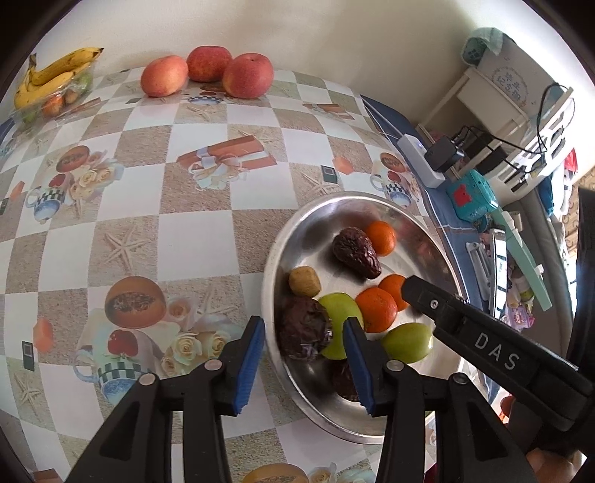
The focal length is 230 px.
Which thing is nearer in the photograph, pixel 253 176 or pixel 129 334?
pixel 129 334

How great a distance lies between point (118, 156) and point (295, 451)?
0.312m

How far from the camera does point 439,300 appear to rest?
0.358 feet

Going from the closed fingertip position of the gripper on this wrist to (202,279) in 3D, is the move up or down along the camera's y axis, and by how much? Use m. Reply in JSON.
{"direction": "up", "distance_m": 0.021}

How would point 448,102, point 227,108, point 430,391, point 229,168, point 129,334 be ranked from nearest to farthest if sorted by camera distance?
point 430,391 < point 129,334 < point 229,168 < point 227,108 < point 448,102

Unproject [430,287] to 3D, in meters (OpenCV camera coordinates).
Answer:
(0.078, 0.016, 0.123)

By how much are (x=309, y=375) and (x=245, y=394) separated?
9.1 cm

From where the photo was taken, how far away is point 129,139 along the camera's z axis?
0.169m

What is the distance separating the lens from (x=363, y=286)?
0.687 ft

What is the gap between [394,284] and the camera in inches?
7.39

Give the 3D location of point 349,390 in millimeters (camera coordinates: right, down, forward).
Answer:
(34, 92, 141)

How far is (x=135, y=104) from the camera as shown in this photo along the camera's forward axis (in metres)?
0.190

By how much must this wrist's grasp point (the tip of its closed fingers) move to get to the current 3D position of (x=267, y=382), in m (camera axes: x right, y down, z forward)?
(-0.023, 0.052, 0.015)

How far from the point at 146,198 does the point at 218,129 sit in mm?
115

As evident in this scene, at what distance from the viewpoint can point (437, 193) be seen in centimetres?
35.8

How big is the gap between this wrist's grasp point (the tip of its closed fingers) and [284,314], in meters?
0.011

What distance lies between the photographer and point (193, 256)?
16.2cm

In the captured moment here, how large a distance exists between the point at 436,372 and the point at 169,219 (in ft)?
0.966

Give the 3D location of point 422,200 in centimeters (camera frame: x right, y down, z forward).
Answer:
(18.7, -9.3, 30.8)

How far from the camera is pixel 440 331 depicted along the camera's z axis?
0.251ft

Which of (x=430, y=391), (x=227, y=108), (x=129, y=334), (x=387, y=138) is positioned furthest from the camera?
(x=387, y=138)

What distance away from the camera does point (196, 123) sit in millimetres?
206

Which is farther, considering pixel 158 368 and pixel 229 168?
pixel 229 168

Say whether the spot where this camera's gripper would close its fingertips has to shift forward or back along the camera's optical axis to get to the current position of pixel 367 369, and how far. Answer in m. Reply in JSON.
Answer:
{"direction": "back", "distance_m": 0.053}

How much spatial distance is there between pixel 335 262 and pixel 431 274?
0.414 ft

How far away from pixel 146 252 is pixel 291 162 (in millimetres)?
170

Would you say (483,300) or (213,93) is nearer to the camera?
(213,93)
